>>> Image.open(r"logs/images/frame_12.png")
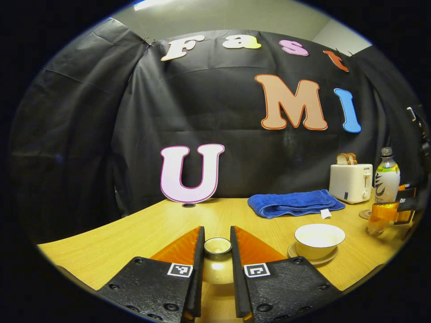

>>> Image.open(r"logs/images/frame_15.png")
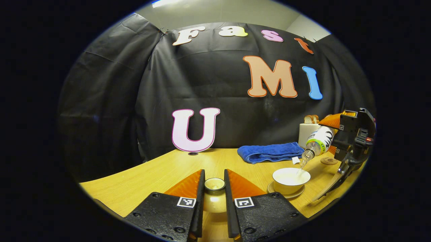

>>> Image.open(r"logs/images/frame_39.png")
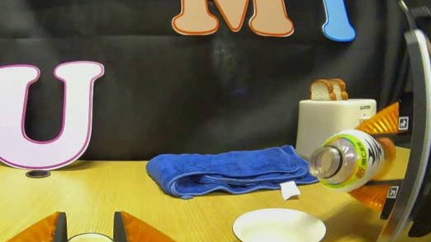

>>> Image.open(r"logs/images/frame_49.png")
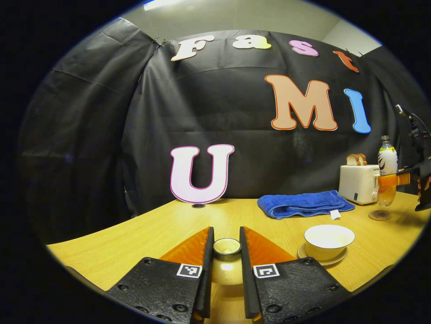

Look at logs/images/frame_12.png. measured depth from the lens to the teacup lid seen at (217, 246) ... 10 centimetres
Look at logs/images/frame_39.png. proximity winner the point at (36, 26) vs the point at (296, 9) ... The point at (36, 26)
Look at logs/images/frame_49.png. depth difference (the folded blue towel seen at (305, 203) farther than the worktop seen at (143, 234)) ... 19 centimetres
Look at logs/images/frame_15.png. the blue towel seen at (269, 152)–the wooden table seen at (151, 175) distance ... 52 centimetres
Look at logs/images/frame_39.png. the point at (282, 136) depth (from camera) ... 83 centimetres
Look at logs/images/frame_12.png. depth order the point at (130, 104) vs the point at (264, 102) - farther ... The point at (130, 104)
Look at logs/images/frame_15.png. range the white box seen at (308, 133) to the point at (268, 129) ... 28 centimetres
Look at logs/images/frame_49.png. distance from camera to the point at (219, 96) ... 70 centimetres
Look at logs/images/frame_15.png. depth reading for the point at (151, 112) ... 69 centimetres
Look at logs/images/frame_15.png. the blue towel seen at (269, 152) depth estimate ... 47 centimetres
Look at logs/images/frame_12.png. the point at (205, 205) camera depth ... 58 centimetres
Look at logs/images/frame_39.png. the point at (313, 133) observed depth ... 71 centimetres
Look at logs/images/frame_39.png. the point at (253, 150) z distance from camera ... 80 centimetres
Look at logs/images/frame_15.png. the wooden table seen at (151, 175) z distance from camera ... 27 centimetres
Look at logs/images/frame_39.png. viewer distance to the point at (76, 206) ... 36 centimetres
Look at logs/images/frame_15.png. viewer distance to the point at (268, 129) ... 67 centimetres
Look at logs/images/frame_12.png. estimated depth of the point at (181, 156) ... 73 centimetres
